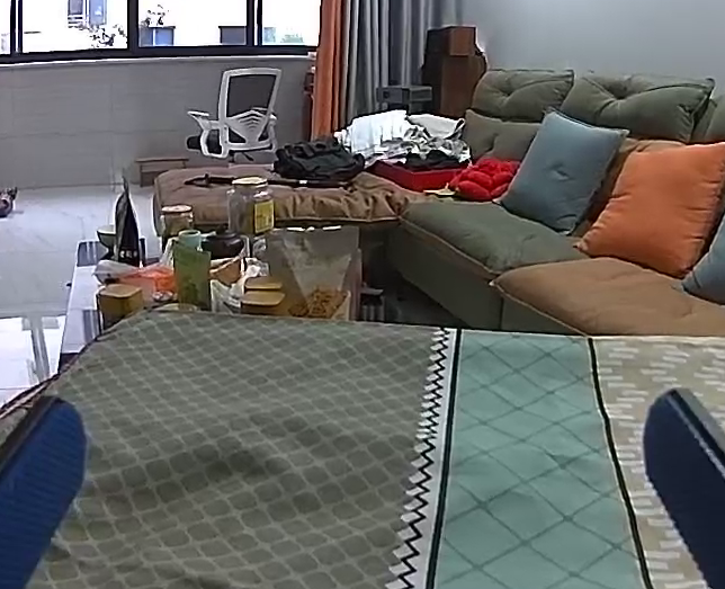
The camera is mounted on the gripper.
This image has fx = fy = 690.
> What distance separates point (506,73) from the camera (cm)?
295.3 centimeters
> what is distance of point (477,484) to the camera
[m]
0.293 meters
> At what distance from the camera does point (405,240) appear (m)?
2.367 meters
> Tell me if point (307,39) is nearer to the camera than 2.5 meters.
No
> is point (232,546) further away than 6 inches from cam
Yes
